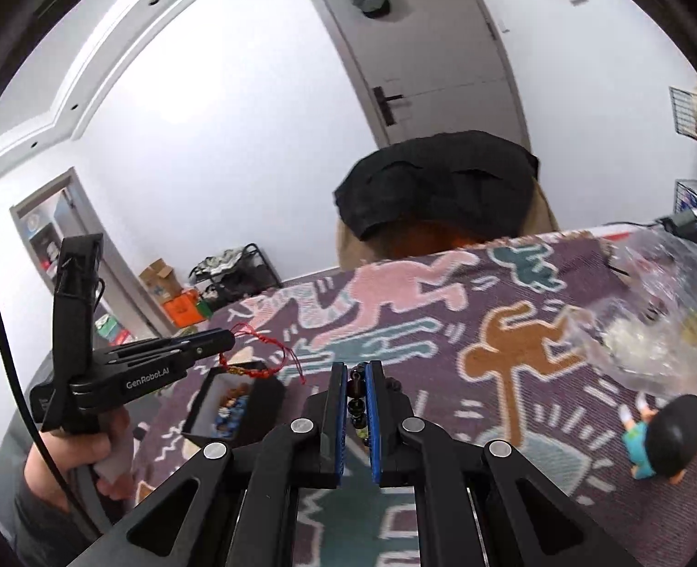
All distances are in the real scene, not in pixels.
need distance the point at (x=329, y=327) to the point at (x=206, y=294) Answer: 1.97 metres
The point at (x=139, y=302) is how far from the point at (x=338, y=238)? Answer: 2.67 metres
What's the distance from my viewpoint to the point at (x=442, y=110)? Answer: 1.27 metres
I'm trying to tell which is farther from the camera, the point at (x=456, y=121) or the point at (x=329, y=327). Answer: The point at (x=456, y=121)
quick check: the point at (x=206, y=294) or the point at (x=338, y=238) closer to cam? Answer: The point at (x=338, y=238)
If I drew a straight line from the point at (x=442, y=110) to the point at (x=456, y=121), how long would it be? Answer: 0.10 metres
